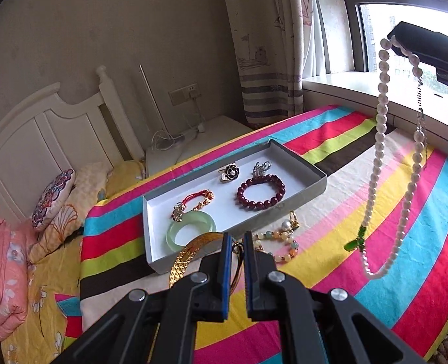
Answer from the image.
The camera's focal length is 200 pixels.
The distance from the grey tray at (x=317, y=183) to the black flower brooch at (x=230, y=171) is 16.1 centimetres.
The black flower brooch at (x=230, y=171) sits 37.4 centimetres from the camera.
Seen from the camera, the grey tray at (x=317, y=183) lies at a depth of 27.5 centimetres.
As the crow flies, the point at (x=360, y=223) to the point at (x=218, y=272) is 24.2 centimetres.
The 3D distance between the point at (x=211, y=336) and the point at (x=249, y=50) comes to 96.9 centimetres.
